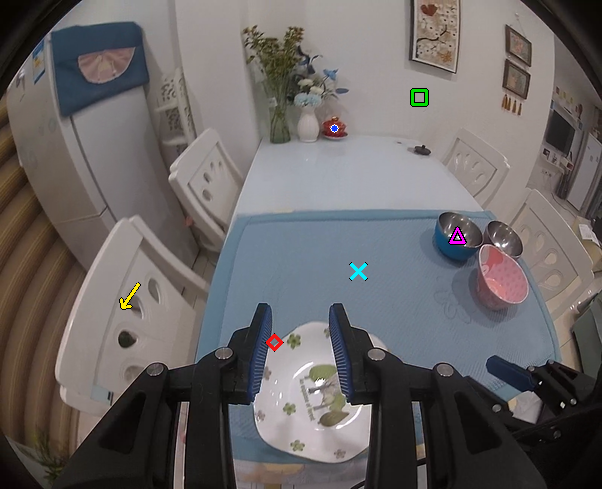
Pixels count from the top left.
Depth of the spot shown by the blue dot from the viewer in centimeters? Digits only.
86.7
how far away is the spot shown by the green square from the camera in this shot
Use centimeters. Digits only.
79.2
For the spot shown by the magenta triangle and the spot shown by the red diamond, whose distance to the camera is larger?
spot shown by the magenta triangle
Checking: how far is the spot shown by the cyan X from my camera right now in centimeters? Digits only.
41.1
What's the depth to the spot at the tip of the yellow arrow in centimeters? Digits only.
29.0
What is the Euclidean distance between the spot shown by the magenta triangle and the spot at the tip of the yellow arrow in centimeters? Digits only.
67.0
